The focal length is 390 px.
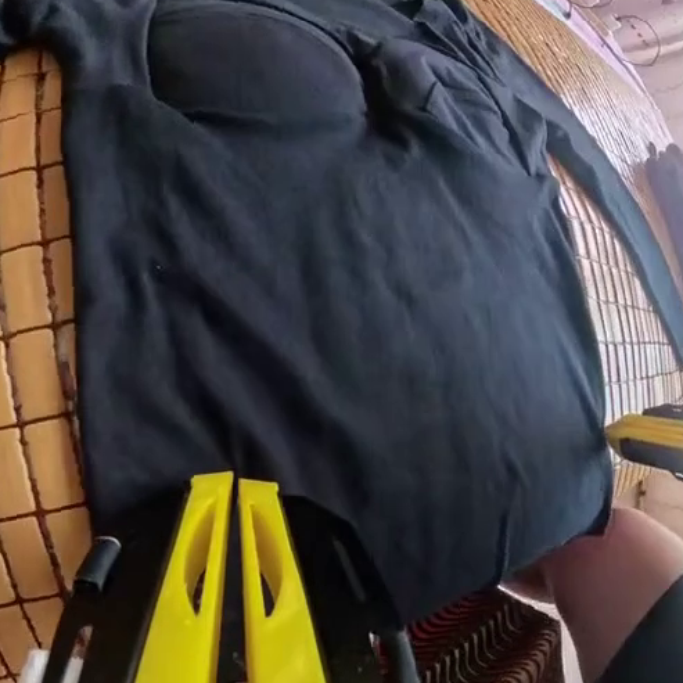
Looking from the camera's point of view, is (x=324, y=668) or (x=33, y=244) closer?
(x=324, y=668)

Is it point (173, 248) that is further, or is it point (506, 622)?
point (506, 622)

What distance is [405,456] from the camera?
8.27 inches

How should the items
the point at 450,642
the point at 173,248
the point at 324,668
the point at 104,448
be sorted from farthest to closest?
the point at 450,642, the point at 173,248, the point at 104,448, the point at 324,668

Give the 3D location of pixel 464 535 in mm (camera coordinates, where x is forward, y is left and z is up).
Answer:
(227, -85, -117)

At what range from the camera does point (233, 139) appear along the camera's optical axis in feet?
0.61

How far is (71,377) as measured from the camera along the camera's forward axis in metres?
0.14

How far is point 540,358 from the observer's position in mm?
281

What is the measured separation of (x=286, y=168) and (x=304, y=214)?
2.6 cm

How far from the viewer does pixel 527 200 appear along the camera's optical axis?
0.30 m

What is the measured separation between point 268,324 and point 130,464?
88 millimetres

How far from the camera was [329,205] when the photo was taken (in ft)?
0.68

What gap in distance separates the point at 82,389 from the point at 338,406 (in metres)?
0.12

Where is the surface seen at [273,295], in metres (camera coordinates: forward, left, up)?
(0.187, 0.031, 0.022)

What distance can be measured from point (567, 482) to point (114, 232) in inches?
13.79

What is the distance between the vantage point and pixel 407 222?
0.762 ft

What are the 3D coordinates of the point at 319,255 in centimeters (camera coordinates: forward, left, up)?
(20.3, 1.0, 4.4)

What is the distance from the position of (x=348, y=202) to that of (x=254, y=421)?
127 millimetres

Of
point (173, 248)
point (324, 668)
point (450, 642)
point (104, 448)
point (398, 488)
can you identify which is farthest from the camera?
point (450, 642)

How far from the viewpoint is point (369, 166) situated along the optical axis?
221 millimetres

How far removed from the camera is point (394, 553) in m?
0.20

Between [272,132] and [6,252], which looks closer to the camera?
[6,252]

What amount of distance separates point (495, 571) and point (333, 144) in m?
0.29
